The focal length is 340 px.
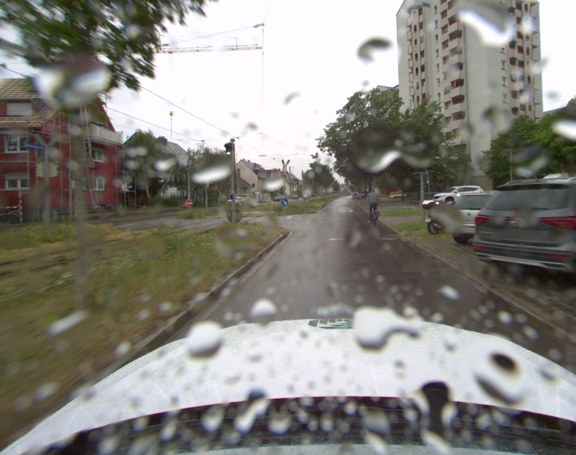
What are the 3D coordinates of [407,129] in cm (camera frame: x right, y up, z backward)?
(1418, 1124, -3718)

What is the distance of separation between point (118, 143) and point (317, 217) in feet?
77.0

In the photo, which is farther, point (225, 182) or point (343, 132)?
point (225, 182)

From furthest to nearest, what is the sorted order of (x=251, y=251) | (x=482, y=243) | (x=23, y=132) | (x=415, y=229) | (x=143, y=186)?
(x=143, y=186) → (x=23, y=132) → (x=415, y=229) → (x=251, y=251) → (x=482, y=243)

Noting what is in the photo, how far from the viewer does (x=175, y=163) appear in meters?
43.0

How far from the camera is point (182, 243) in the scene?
831 cm

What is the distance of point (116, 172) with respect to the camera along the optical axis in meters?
36.8

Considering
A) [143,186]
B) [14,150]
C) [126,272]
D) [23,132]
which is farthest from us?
[143,186]

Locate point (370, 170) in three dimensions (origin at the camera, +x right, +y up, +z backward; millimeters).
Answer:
(10329, 6890, -40003)

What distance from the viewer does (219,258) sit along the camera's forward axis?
285 inches

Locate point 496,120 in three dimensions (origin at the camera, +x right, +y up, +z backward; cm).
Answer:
(3218, 1612, -4689)

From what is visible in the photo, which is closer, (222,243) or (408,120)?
(222,243)

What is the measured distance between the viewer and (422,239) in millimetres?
10295

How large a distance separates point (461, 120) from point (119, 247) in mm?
53003

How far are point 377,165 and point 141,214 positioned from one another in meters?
26.3

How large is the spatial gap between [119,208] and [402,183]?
3594cm

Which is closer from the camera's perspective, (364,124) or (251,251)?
(251,251)

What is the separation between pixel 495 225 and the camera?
505 cm

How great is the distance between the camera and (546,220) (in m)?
4.39

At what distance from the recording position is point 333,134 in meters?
40.2

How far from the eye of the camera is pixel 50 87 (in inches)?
154

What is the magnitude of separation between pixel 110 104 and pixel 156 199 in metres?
38.7

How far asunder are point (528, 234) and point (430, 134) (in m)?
40.7
